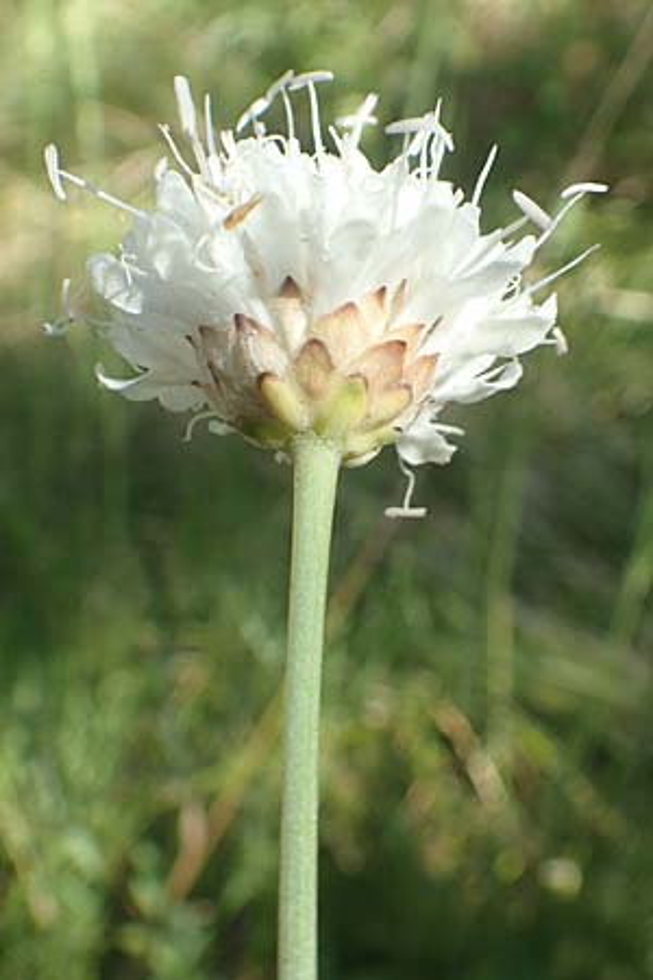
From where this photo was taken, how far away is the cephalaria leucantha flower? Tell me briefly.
16.0 cm from the camera.
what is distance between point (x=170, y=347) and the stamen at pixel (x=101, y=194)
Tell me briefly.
Roughly 1.0 cm.
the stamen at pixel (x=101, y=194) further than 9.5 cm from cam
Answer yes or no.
yes
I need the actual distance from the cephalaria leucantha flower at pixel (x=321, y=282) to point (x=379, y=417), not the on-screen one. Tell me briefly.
Straight line: 0.8 cm.
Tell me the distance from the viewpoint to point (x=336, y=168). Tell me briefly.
Depth: 16.6 cm.
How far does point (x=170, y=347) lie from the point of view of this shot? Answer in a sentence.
The depth is 16.5 cm.
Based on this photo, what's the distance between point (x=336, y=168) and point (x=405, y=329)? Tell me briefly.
1.1 cm or so.
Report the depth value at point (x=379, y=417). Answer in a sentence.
I'd say 16.0 cm.
